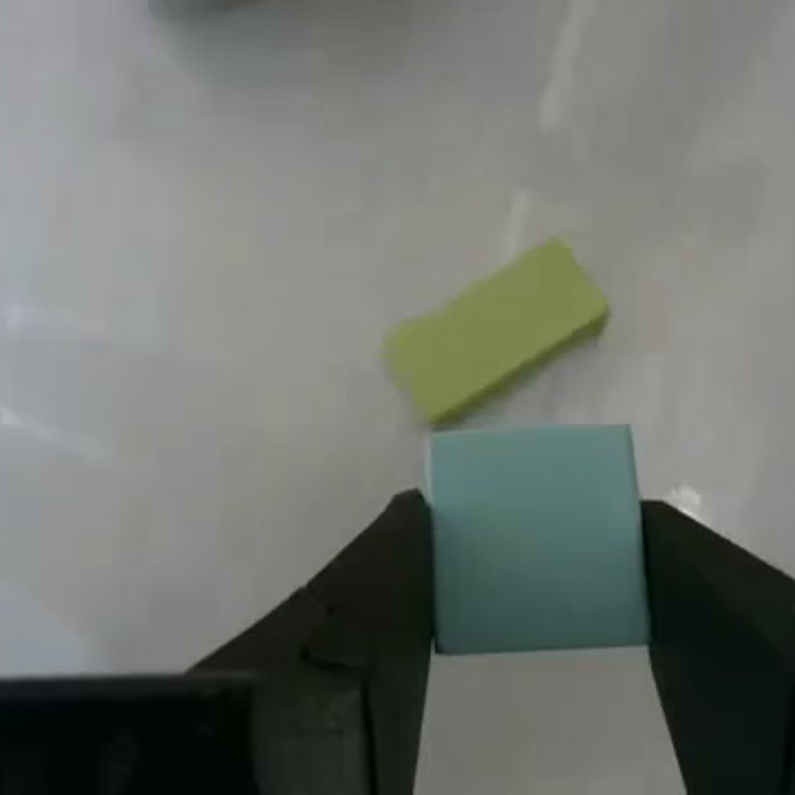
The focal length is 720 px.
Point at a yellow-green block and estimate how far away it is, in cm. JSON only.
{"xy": [533, 308], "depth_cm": 21.3}
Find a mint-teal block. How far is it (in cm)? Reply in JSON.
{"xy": [533, 486], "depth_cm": 9.9}
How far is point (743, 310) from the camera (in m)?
0.215
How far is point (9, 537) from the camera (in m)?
0.222
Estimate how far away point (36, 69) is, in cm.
26.0
